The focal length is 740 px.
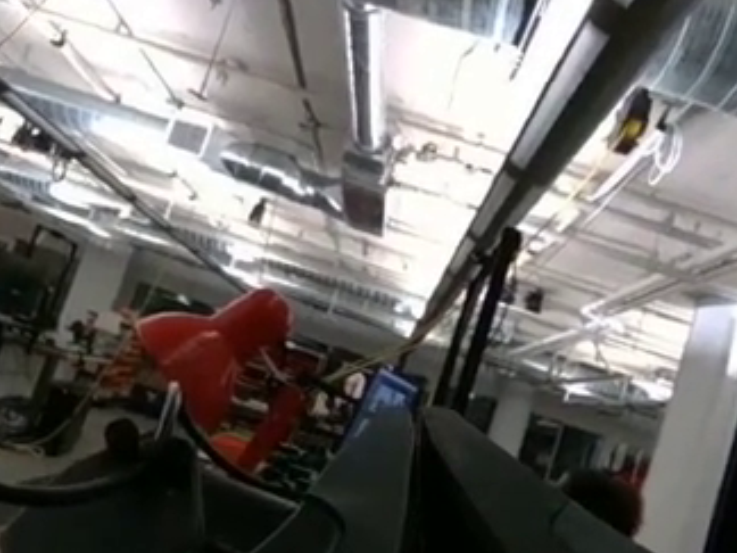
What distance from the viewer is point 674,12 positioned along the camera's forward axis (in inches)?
63.99

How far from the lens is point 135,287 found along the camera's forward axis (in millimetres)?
5701

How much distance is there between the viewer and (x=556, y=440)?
5431mm

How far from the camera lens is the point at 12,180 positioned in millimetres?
5627

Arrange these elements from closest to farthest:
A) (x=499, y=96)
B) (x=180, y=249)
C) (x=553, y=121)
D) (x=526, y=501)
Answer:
(x=526, y=501) < (x=553, y=121) < (x=499, y=96) < (x=180, y=249)

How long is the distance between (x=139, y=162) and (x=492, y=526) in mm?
5846

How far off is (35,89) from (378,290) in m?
2.886

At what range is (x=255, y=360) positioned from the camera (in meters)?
0.713

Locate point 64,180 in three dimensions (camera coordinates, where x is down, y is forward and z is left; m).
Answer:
(-0.723, 5.611, 2.311)

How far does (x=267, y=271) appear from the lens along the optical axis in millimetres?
5795

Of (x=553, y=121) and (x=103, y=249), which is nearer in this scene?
(x=553, y=121)

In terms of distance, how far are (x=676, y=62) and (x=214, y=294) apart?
13.639 ft

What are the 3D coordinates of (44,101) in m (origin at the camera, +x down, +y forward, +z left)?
(-1.260, 5.338, 2.339)

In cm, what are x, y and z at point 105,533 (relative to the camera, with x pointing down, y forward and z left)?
(10.2, 28.4, 10.4)

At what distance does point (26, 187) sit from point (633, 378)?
478.4 cm

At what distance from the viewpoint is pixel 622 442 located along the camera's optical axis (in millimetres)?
5362

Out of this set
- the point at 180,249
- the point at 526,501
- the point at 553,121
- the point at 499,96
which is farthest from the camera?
the point at 180,249

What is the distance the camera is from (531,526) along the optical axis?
0.221ft

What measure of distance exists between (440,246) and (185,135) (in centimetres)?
204.9

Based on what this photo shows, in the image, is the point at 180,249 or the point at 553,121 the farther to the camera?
the point at 180,249

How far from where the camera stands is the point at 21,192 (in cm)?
566.4

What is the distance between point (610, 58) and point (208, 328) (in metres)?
1.521

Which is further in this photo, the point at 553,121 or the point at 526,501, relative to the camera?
the point at 553,121
